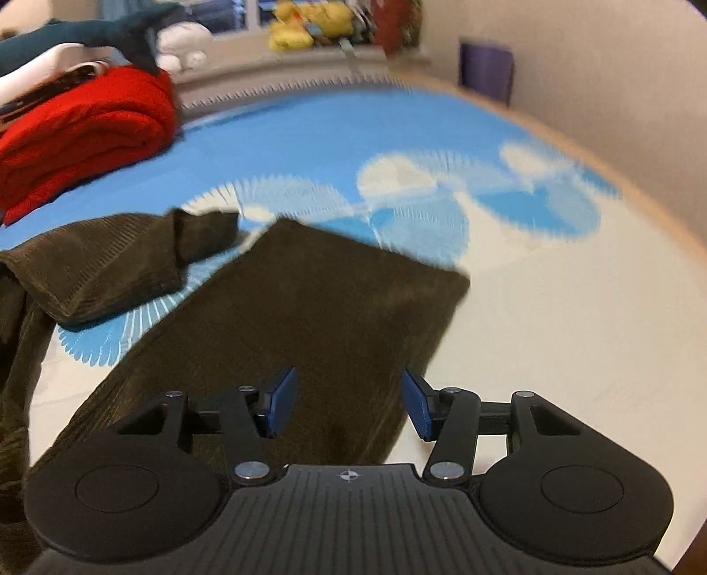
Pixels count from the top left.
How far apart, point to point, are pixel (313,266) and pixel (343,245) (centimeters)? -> ~5 centimeters
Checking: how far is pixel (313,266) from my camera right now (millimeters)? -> ~329 millimeters
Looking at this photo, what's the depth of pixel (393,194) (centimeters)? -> ~45 centimeters
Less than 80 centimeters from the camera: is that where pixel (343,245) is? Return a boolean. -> True
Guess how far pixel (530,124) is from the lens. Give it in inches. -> ~26 inches
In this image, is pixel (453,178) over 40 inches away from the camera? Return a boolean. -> False
